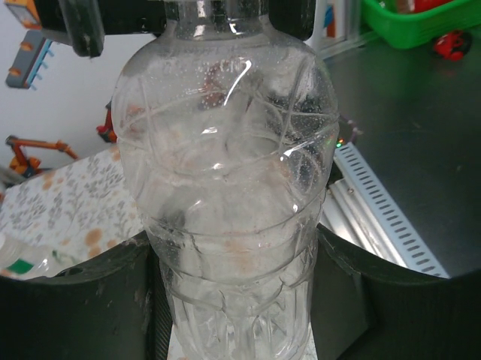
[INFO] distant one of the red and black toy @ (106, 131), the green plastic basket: the red and black toy
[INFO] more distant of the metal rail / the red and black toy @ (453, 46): the red and black toy
